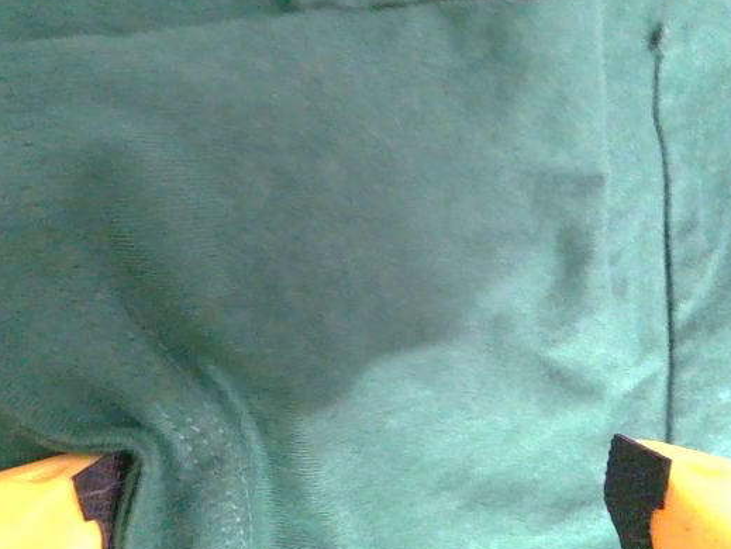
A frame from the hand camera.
For pixel (x=124, y=33) versus pixel (x=399, y=278), the deeper object is pixel (x=399, y=278).
Seen from the camera, pixel (x=72, y=45) lies at a depth of 0.09 meters.
The real-world distance between pixel (x=169, y=515) and pixel (x=319, y=125) is approximately 0.07 meters.
The camera is separated from the dark green t-shirt at (x=331, y=209) by 0.11 meters.
The offset in depth of pixel (x=568, y=497) relative to pixel (x=389, y=490) is 0.03 meters.
